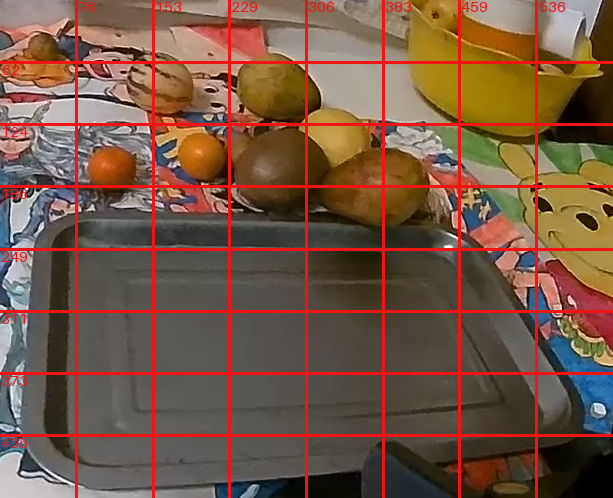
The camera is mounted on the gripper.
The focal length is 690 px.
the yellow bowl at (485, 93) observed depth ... 615 mm
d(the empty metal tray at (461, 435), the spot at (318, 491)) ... 94 mm
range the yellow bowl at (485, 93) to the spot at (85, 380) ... 451 mm
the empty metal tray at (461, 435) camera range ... 360 mm
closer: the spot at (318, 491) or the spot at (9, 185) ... The spot at (318, 491)
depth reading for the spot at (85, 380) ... 331 mm
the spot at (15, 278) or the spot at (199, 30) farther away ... The spot at (199, 30)
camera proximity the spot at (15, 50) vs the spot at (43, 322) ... The spot at (43, 322)
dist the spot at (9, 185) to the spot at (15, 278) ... 85 mm
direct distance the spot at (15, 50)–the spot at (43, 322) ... 368 mm
